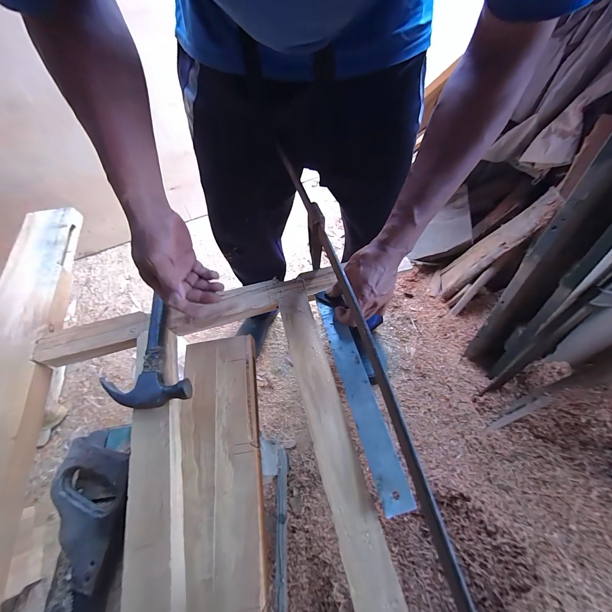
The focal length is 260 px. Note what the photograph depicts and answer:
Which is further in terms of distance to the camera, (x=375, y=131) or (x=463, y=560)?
(x=463, y=560)

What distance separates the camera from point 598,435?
1.631ft

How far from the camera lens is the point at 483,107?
267 mm

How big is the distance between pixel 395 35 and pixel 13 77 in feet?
3.913

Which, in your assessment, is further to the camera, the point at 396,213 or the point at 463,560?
the point at 463,560

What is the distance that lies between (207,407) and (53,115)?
1206 millimetres

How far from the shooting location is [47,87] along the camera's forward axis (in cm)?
86.0

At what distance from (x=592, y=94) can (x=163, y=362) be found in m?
1.115

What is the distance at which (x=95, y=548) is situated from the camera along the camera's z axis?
0.322 m

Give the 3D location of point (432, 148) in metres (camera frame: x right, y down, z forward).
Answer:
(0.151, -0.188, 0.308)

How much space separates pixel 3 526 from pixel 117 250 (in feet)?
3.719

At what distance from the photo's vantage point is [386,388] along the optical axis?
0.244m

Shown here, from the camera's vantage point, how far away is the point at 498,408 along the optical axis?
638 mm

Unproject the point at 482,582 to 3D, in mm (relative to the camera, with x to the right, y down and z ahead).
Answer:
(339, 529, 495)

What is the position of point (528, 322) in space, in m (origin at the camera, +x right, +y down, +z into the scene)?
(0.466, 0.035, 0.541)

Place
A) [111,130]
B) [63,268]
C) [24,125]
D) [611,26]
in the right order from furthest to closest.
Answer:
[24,125], [611,26], [63,268], [111,130]

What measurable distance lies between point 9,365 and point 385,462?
0.565m

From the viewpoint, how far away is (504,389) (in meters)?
0.637

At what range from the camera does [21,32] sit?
2.551ft

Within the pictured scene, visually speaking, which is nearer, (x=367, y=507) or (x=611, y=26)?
(x=367, y=507)

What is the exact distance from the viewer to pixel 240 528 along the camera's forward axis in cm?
31.0

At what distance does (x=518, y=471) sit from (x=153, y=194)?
0.860m

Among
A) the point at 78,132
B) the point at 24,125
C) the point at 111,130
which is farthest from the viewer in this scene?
the point at 78,132
